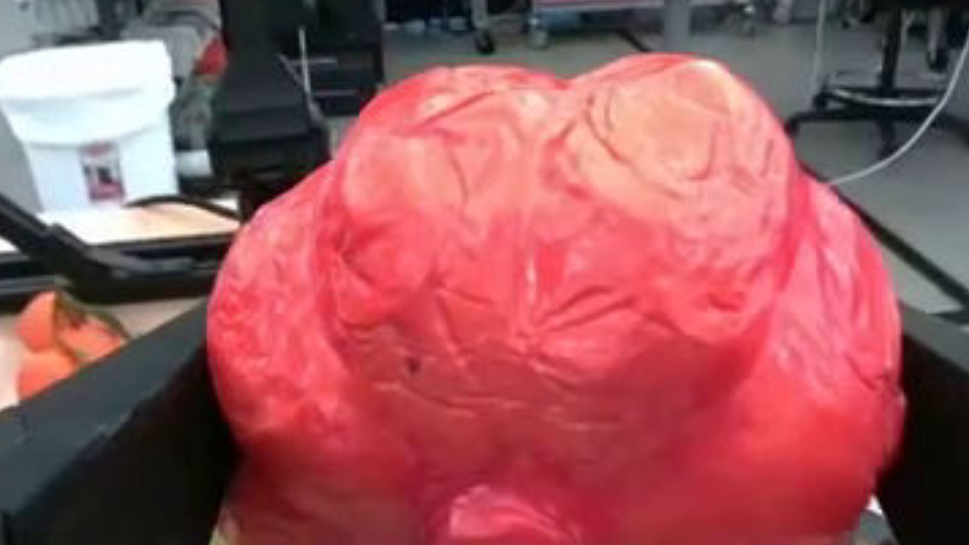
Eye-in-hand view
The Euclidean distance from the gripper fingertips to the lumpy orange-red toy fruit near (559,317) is 3.6cm.
